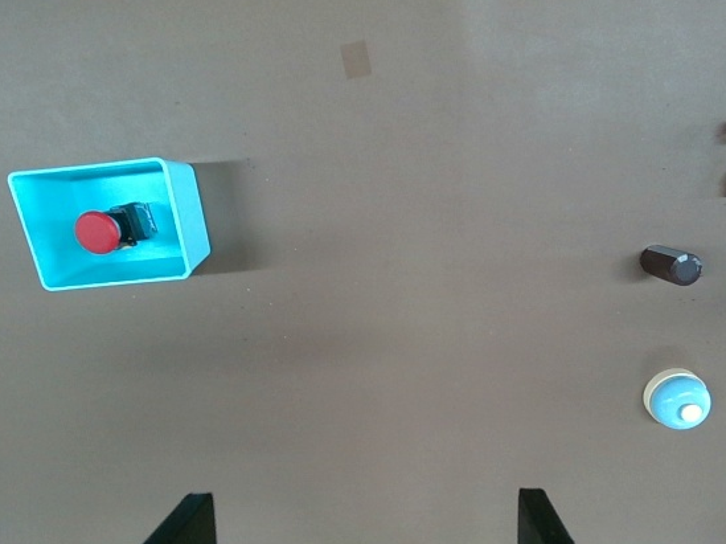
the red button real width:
0.039 m
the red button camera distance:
0.449 m
